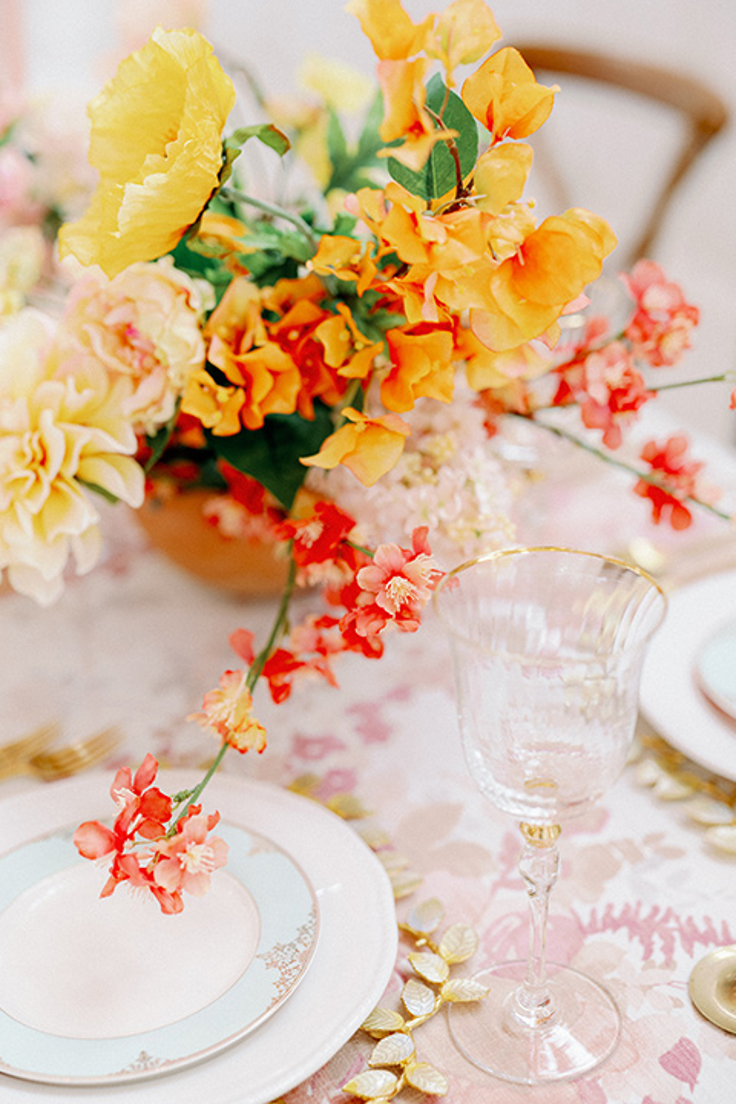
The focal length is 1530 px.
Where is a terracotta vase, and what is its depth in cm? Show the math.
Position in the image: (210, 548)
Edge pixels: (141, 506), (281, 589)
Span in pixels = √((281 - 141)² + (589 - 506)²) = 163 px
Real span ≈ 8.7 cm
Depth = focal length · real span / span in pixels = 1530 · 8.7 / 163 = 81.7 cm
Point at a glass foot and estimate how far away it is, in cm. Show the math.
Position in the image: (543, 1041)
Edge pixels: (450, 1029), (620, 1026)
Span in pixels = √((620 - 450)² + (1029 - 1026)²) = 170 px
Real span ≈ 6.3 cm
Depth = focal length · real span / span in pixels = 1530 · 6.3 / 170 = 56.7 cm
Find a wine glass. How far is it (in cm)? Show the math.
Position in the image: (546, 768)
Edge pixels: (532, 1081), (551, 548)
Span in pixels = √((551 - 532)² + (1081 - 548)²) = 533 px
Real span ≈ 20.0 cm
Depth = focal length · real span / span in pixels = 1530 · 20.0 / 533 = 57.4 cm
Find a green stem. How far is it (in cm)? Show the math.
Position in the image: (249, 683)
Edge pixels: (172, 833), (295, 563)
Span in pixels = √((295 - 172)² + (833 - 563)²) = 297 px
Real span ≈ 12.3 cm
Depth = focal length · real span / span in pixels = 1530 · 12.3 / 297 = 63.4 cm
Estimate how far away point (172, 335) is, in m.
0.633
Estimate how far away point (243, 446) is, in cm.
69.3
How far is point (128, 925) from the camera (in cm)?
59.6
